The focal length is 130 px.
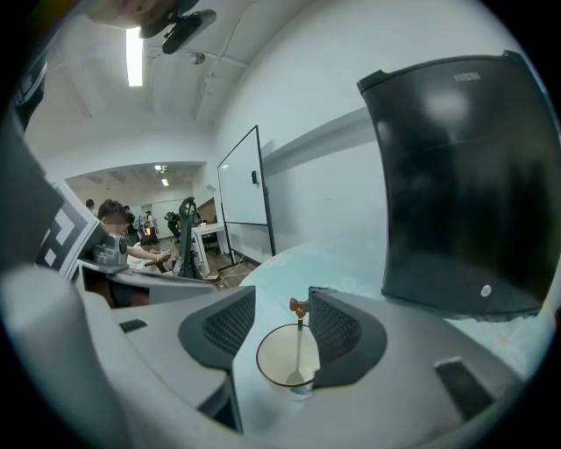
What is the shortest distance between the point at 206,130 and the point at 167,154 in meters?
0.981

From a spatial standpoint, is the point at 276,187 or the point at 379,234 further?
the point at 276,187

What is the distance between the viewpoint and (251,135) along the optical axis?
1051 millimetres

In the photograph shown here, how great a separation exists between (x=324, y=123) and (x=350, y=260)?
31.63 inches

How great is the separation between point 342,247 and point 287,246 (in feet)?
2.931

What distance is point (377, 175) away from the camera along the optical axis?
667mm

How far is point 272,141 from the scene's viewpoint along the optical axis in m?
1.087

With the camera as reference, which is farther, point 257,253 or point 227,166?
point 257,253

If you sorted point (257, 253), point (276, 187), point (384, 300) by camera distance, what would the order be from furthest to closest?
point (257, 253) → point (276, 187) → point (384, 300)

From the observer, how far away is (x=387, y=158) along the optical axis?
18.1 centimetres

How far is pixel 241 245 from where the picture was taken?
2.354 metres

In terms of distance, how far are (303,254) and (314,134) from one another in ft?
2.711

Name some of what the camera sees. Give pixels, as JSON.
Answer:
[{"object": "cup", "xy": [279, 357]}, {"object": "spoon", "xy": [299, 338]}]

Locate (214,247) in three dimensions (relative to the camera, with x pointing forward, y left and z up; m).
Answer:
(3.447, 1.858, -0.674)

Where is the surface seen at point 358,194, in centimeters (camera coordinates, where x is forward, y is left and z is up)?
(78.1, -50.7, 19.1)

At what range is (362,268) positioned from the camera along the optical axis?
38.4 centimetres

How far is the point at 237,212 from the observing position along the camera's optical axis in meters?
1.542

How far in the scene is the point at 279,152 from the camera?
44.13 inches
